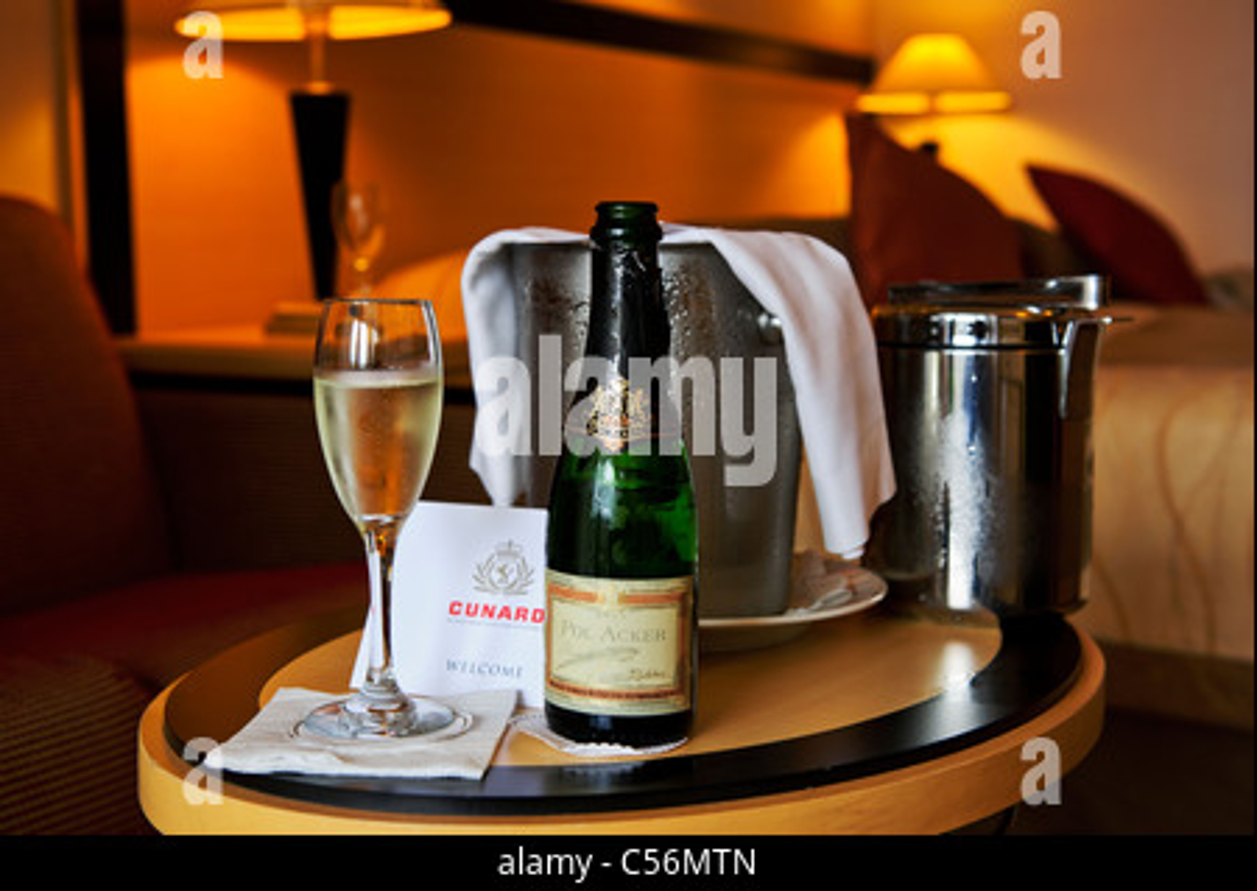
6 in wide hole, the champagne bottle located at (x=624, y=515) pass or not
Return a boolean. True
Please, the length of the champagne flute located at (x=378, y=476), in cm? 23.1
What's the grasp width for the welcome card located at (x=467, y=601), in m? 0.109
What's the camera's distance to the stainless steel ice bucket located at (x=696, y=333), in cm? 132.0
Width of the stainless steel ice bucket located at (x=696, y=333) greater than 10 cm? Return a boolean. True
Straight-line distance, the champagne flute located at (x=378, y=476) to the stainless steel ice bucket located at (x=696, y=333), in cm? 22.3
